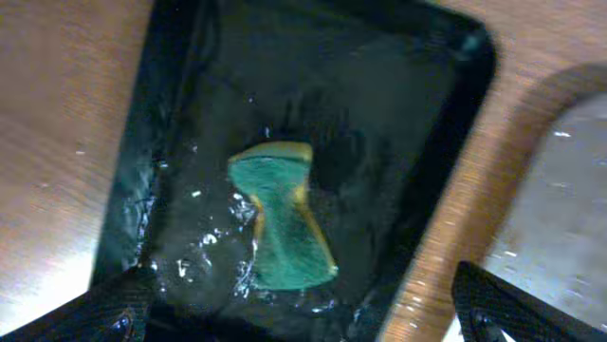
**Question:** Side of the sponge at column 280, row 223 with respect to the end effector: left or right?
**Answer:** Left.

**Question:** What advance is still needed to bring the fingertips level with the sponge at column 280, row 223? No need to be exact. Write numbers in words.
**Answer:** Eighty-eight millimetres.

